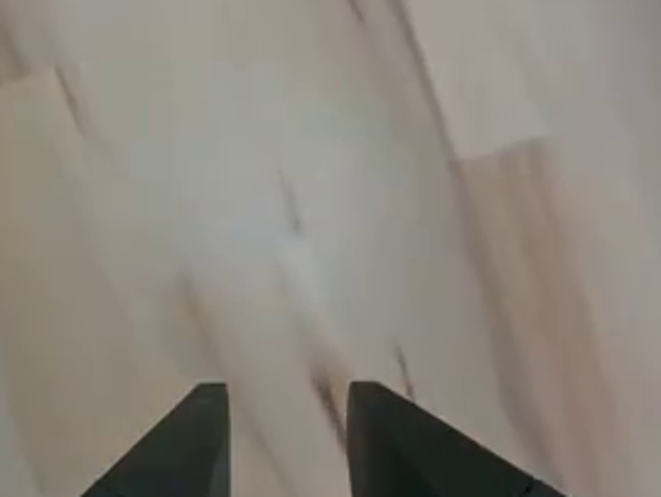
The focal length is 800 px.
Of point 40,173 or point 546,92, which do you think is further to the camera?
point 546,92

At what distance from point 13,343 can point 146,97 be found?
74 mm

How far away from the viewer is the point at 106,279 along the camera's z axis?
0.670 feet

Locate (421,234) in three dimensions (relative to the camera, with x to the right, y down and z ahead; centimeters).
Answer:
(2.3, -0.3, 21.9)

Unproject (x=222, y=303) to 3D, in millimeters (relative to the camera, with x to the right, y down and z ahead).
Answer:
(-29, 15, 209)

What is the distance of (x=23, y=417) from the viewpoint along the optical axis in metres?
0.199

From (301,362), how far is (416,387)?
3.2 centimetres

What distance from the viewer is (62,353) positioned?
0.201 m

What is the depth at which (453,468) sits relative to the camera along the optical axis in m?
0.080

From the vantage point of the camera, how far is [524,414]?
0.221m

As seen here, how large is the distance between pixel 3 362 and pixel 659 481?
0.585ft

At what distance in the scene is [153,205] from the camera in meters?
0.207

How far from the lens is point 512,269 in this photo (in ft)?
0.729

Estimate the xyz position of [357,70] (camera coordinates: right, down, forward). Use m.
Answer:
(0.006, -0.047, 0.218)

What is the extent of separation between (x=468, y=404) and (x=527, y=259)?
0.137 ft

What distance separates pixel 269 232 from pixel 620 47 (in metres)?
0.108

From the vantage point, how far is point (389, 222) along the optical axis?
217mm

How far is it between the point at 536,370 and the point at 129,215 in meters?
0.116

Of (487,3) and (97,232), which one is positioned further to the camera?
(487,3)

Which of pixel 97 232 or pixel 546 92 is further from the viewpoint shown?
pixel 546 92

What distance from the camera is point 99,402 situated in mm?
202
